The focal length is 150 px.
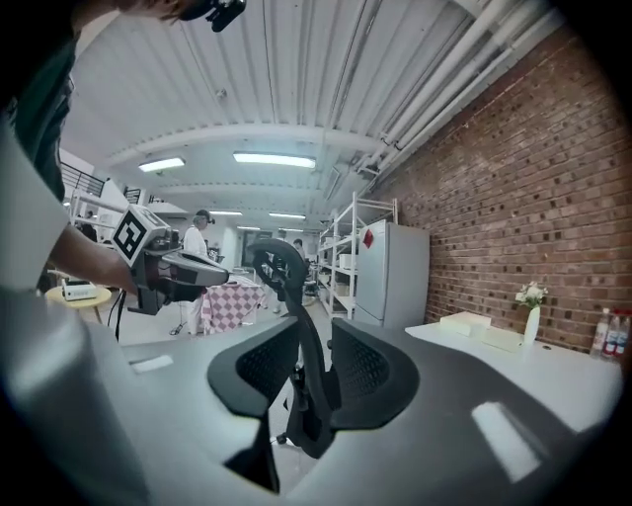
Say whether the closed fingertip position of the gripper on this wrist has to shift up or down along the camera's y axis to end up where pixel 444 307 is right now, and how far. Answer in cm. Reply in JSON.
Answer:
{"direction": "down", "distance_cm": 50.0}

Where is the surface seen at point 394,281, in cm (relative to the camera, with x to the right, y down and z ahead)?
(67.9, 29.6, 116.9)

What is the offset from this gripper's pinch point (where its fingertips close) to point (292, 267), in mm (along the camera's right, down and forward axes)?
(-45, -4, 243)

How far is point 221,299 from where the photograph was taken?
4.459 feet

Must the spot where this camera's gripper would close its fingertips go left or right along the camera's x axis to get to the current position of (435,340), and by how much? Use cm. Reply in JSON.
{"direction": "right", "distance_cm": 69.5}

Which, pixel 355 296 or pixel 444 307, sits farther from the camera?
pixel 355 296

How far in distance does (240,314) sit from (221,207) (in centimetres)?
440.3

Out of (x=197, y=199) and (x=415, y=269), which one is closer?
(x=415, y=269)

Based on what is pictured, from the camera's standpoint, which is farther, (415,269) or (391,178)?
(391,178)

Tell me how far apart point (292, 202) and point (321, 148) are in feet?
8.958

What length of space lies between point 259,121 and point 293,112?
49.7cm

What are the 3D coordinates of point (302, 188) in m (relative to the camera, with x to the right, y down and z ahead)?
(-0.315, -1.518, 3.743)

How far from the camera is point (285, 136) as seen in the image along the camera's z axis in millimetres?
1740

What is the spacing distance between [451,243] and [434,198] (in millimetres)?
507

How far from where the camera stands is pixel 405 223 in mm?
1728

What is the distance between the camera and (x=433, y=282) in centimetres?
122.7

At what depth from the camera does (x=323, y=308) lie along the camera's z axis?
11.423ft

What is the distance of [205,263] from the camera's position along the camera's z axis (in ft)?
0.750

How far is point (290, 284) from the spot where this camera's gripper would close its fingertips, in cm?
26.6

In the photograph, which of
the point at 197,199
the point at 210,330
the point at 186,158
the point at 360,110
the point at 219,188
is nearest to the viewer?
the point at 210,330

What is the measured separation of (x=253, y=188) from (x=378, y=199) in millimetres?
3045

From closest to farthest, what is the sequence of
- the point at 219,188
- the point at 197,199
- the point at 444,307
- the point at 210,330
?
the point at 444,307 → the point at 210,330 → the point at 219,188 → the point at 197,199

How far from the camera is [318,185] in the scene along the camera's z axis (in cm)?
351.7

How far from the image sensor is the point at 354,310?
66.85 inches

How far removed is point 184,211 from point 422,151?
712.1 cm

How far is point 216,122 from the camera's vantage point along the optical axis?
155.1 centimetres

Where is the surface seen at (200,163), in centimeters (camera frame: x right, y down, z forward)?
(-249.2, -181.6, 255.7)
